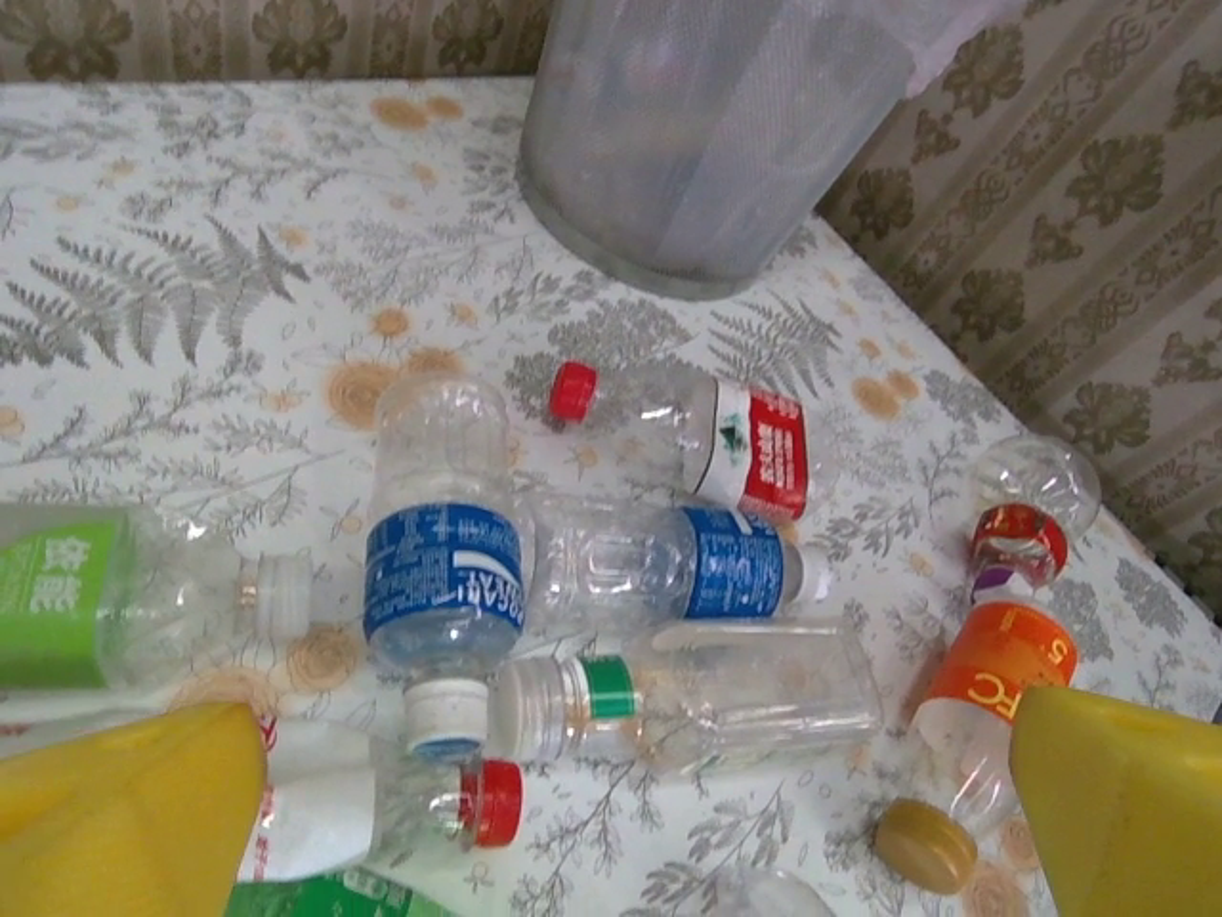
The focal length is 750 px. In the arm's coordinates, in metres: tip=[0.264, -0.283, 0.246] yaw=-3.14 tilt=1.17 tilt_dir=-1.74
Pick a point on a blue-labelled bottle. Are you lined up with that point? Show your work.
Blue-labelled bottle: pixel (443, 564)
Spot straight below the gripper: below the picture
Gap right in the picture ≈ -0.009 m
Gap up in the picture ≈ 0.115 m
Picture right, in the arm's axes = (cos(yaw), sin(yaw)) = (cos(-3.14), sin(-3.14)) = (-1.000, -0.002)
Picture up, in the arm's axes = (-sin(yaw), cos(yaw)) = (0.002, -1.000)
Move = gap right × picture right + gap up × picture up = -0.009 × (-1.000, -0.002) + 0.115 × (0.002, -1.000) = (0.009, -0.115) m
Target = tip + move = (0.264, -0.283) + (0.009, -0.115) = (0.273, -0.398) m
Length of the move = √(0.009² + (-0.115)²) = 0.115 m
Lined up (within 0.02 m)? 0.115 ≥ 0.02, so no
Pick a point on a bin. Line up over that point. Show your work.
Bin: pixel (707, 134)
Spot straight below the gripper: below the picture
Gap right in the picture ≈ 0.094 m
Gap up in the picture ≈ 0.389 m
Picture right, in the arm's axes = (cos(yaw), sin(yaw)) = (cos(-3.14), sin(-3.14)) = (-1.000, -0.002)
Picture up, in the arm's axes = (-sin(yaw), cos(yaw)) = (0.002, -1.000)
Move = gap right × picture right + gap up × picture up = 0.094 × (-1.000, -0.002) + 0.389 × (0.002, -1.000) = (-0.093, -0.389) m
Target = tip + move = (0.264, -0.283) + (-0.093, -0.389) = (0.171, -0.672) m
Length of the move = √((-0.093)² + (-0.389)²) = 0.400 m
Lined up before moving (within 0.02 m)? 0.400 ≥ 0.02, so no
